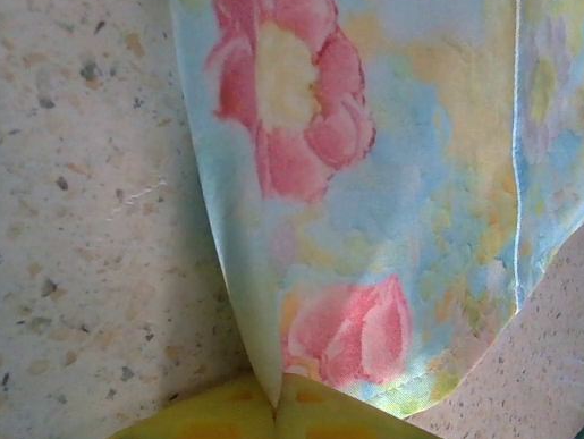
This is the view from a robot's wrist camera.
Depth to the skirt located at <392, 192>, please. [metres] 0.113
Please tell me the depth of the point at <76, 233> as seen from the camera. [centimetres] 6.3
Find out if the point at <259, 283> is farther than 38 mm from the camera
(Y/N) Y
